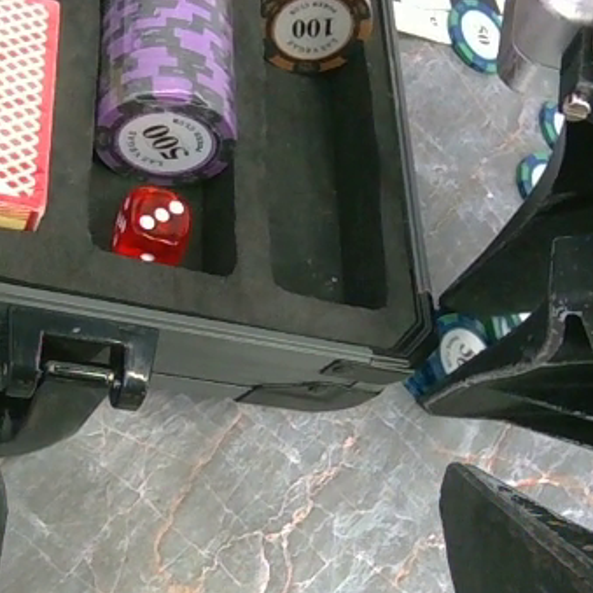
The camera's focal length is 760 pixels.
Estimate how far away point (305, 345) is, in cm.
20.6
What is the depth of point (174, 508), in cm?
24.7
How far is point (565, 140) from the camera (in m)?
0.211
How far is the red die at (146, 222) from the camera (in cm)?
20.8
